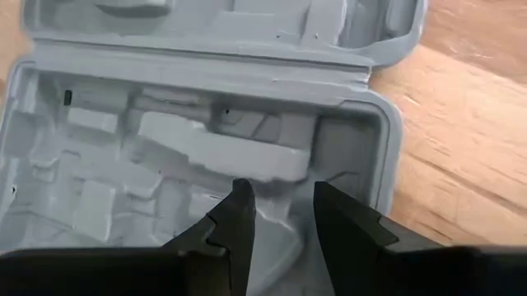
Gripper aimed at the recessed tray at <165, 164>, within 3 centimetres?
No

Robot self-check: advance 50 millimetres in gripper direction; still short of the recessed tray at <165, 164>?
No

